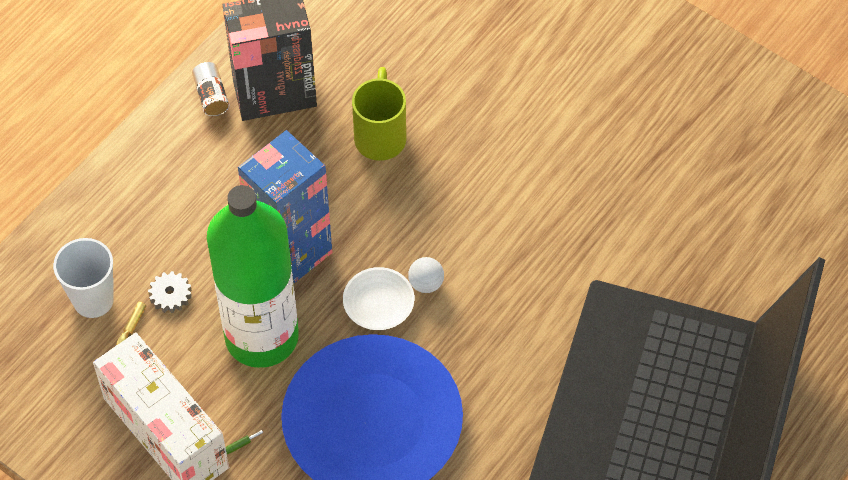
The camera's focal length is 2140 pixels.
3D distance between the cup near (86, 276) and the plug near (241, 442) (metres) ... 0.29
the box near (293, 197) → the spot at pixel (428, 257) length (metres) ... 0.21
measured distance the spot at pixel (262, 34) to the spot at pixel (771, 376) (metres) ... 0.72
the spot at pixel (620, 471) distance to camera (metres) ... 2.43
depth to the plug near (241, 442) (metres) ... 2.45
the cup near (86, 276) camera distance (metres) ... 2.55
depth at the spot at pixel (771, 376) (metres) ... 2.36
